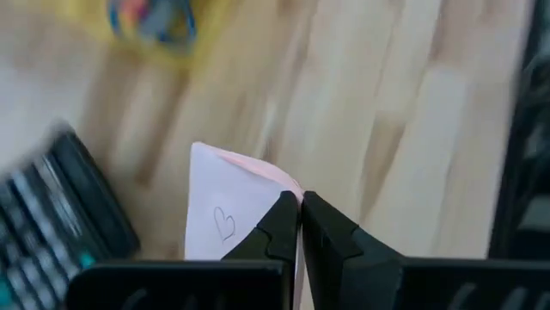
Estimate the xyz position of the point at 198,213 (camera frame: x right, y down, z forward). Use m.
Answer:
(-0.040, 0.029, 0.143)

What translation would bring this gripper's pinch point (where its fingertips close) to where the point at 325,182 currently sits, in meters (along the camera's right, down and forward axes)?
(0.036, 0.005, 0.157)

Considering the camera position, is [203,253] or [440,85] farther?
[440,85]

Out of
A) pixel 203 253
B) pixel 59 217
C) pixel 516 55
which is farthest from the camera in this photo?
pixel 516 55

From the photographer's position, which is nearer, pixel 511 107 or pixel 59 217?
pixel 59 217

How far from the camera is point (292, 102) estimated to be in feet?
0.90

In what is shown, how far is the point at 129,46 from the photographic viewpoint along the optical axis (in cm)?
27.1

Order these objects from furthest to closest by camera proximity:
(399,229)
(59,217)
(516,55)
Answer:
(516,55) > (399,229) > (59,217)

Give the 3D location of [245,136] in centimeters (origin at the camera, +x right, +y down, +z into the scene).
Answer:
(-3.0, -2.0, 26.7)

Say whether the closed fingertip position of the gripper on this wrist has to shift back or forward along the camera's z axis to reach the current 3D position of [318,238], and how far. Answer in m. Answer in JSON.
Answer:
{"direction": "back", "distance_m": 0.034}

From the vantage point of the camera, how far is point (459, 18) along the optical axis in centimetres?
29.9

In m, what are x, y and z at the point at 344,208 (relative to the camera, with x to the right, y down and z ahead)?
(0.064, 0.049, 0.264)

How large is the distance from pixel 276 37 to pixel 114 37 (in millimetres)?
160

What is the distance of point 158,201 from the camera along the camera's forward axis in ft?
0.83

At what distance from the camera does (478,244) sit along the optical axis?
0.27 meters

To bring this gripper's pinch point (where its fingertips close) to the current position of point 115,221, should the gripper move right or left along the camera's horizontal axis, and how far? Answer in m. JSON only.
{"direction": "left", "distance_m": 0.140}

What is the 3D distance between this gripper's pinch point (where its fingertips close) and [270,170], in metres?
0.02

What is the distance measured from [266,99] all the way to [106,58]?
16.1cm

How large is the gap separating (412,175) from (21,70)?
38.9cm

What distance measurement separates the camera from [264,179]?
12.1 cm

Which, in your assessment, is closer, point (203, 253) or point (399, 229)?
point (203, 253)

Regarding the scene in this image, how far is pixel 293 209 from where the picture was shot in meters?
0.09

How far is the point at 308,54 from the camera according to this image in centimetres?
28.2

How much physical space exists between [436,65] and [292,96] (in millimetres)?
157

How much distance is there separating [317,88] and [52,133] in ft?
0.83

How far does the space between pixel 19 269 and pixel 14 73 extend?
0.586 feet

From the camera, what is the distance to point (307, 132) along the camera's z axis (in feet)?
0.89
